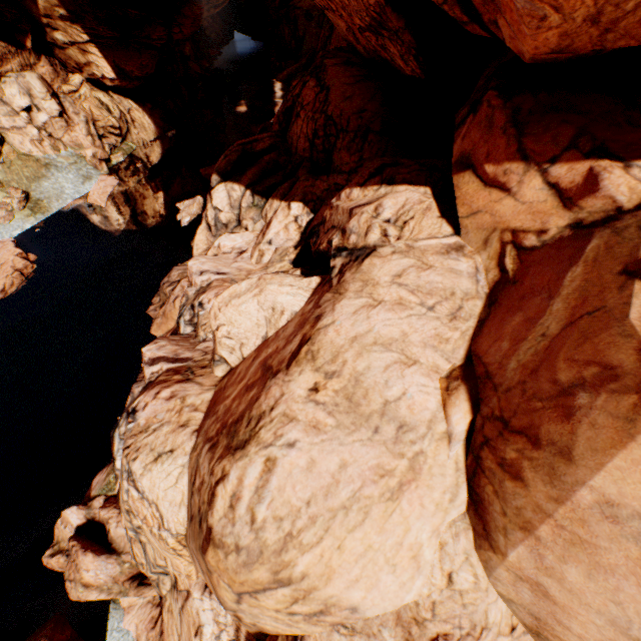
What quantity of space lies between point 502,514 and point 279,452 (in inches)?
117

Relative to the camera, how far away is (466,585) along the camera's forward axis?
4121 millimetres

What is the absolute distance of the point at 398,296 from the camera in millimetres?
5820

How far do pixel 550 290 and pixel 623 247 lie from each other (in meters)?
0.95

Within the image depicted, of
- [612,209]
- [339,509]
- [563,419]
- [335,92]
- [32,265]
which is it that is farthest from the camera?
[32,265]

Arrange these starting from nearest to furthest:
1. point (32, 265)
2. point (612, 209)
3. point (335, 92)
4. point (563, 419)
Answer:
point (563, 419), point (612, 209), point (335, 92), point (32, 265)

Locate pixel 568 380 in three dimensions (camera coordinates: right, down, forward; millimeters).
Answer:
(2928, 704, 3785)

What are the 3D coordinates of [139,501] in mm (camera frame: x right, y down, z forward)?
(-3574, 3574, 6336)

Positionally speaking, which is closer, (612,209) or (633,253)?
(633,253)

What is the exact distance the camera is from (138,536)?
286 inches

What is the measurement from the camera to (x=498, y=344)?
4953 mm

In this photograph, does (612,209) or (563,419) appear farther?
(612,209)

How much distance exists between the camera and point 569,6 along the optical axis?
4066mm

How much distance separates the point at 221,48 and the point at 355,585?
6394cm

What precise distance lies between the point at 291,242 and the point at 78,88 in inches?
1022

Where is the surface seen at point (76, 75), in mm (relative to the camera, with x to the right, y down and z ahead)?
(-19035, -19114, 25016)

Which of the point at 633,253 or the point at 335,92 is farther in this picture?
the point at 335,92

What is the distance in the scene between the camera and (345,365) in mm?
5195

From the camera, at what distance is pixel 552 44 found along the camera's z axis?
16.5 feet

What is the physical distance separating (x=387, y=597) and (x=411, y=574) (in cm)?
42

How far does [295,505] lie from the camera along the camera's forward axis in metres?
4.29

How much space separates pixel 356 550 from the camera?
4.23 m

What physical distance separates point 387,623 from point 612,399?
3.87 meters
